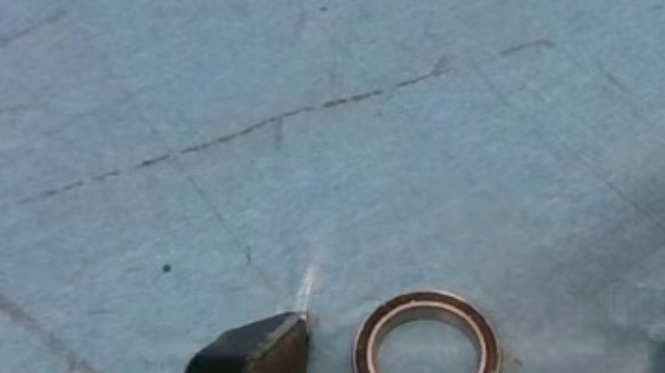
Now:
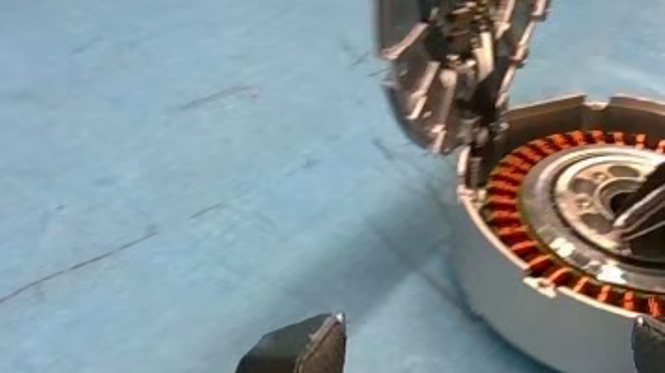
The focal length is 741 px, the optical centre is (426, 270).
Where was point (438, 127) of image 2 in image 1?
moved
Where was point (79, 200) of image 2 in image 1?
[350, 3]
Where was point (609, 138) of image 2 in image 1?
out of view
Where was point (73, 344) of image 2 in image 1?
[311, 223]
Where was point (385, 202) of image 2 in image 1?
out of view
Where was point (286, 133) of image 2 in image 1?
out of view
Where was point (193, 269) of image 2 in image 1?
[494, 137]
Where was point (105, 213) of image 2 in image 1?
[382, 28]
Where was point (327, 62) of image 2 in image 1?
out of view
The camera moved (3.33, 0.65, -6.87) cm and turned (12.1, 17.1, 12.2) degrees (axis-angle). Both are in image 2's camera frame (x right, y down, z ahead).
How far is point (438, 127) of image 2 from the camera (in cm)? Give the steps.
Match in image 1: it moved, so can't triangulate
Estimated depth ~ 17.6 cm
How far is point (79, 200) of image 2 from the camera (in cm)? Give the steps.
Match in image 1: (350, 3)
Lens distortion: small
Corrected for the turn = (350, 3) rotated by (-12.1, -17.1, -12.2) degrees = (81, 201)
Shift in x = 81 - 79 = 2 px, too small to triangulate
Estimated depth ~ 21.4 cm
